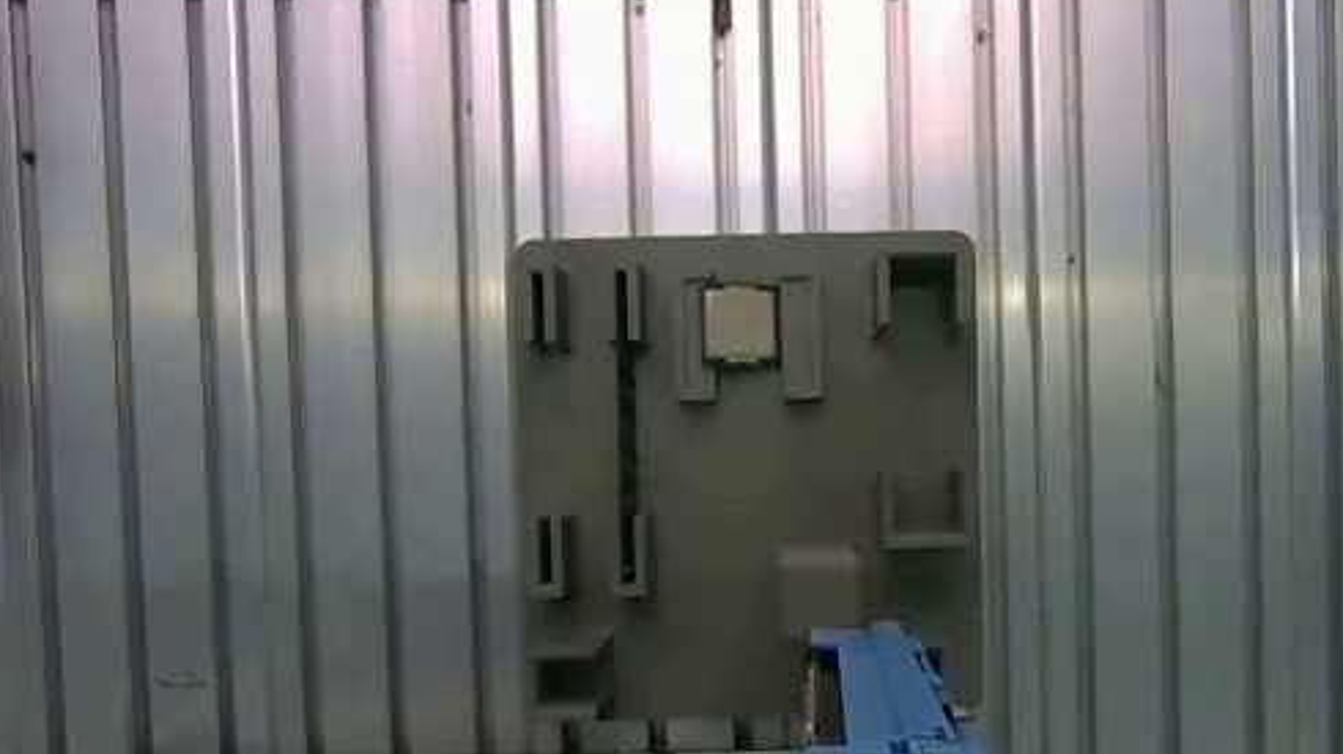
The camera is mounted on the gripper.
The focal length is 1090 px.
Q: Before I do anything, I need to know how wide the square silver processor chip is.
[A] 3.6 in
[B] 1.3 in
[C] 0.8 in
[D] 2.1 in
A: B
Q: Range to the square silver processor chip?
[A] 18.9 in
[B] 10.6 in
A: A
